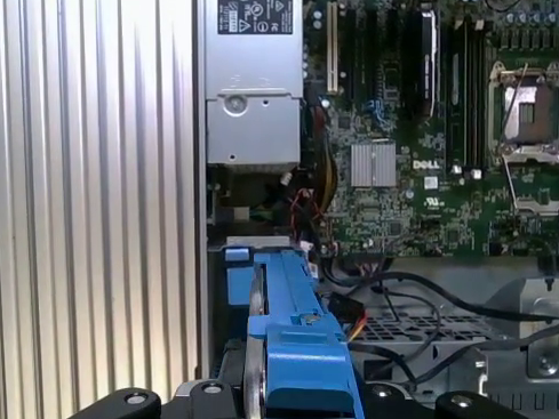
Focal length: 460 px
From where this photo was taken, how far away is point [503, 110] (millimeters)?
470 mm.
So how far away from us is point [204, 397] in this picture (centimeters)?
10 cm.
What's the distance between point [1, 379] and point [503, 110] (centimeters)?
60 cm.
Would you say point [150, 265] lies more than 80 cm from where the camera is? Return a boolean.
False
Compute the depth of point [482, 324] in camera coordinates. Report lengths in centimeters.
43 cm.
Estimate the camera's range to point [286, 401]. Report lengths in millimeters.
101 mm.
